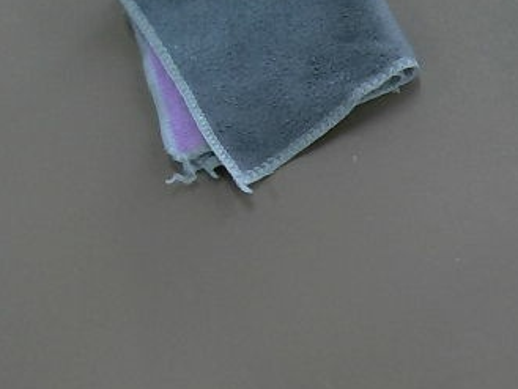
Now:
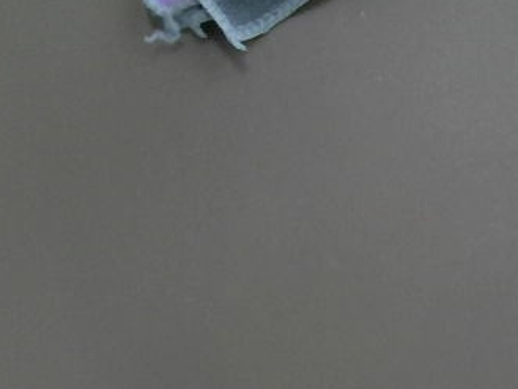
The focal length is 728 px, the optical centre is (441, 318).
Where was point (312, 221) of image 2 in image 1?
[308, 345]
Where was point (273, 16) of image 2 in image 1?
[276, 160]
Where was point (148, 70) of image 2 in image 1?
[168, 206]
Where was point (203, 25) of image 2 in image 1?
[216, 169]
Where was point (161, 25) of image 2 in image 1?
[180, 169]
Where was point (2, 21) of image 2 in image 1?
[43, 159]
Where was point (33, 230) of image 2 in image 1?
[69, 348]
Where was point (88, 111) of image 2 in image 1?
[117, 242]
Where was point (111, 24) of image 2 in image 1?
[136, 164]
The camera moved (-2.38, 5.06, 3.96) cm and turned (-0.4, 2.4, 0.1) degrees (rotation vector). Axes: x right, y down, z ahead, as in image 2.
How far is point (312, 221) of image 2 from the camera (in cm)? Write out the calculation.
Same point in image 1: (308, 345)
Lens distortion: small
Corrected for the turn = (308, 345) rotated by (0.4, -2.4, -0.1) degrees = (276, 340)
Shift in y = 340 - 221 = 119 px
Pixels from centre = 340 - 318 = 22 px
Depth = (focal length × move down - pixels from centre × move ahead) / shift = (728 × 5.06 - 22 × 3.96) / 119 = (3683.68 - 87.12) / 119 = 3596.56 / 119 = 30.2 cm
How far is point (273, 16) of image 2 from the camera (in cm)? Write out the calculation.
Same point in image 1: (276, 160)
Lens distortion: small
Corrected for the turn = (276, 160) rotated by (0.4, -2.4, -0.1) degrees = (243, 153)
Shift in y = 153 - 16 = 137 px
Pixels from centre = 153 - 318 = -165 px
Depth = (focal length × move down - pixels from centre × move ahead) / shift = (728 × 5.06 - (-165) × 3.96) / 137 = (3683.68 - (-653.4)) / 137 = 4337.08 / 137 = 31.7 cm
